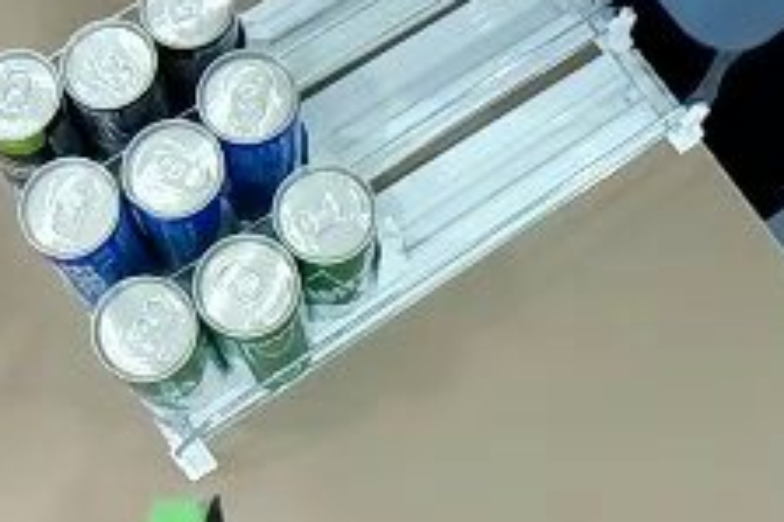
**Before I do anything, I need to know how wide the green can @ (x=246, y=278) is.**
4.6 centimeters

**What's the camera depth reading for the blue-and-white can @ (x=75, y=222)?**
58.9 centimeters

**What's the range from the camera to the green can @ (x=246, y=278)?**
59.4 centimeters

